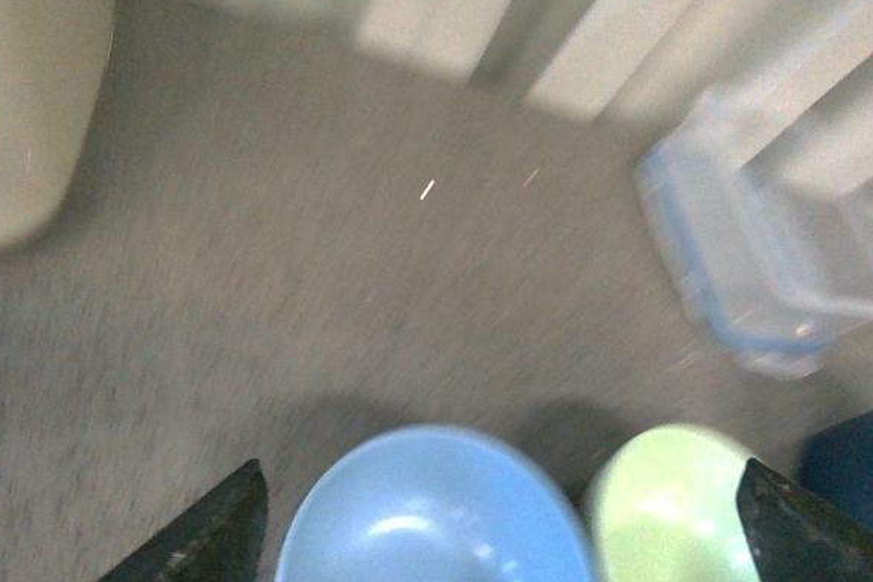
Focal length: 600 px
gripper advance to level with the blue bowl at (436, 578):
13 cm
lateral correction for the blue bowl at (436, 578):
left by 1 cm
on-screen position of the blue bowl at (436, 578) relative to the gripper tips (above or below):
below
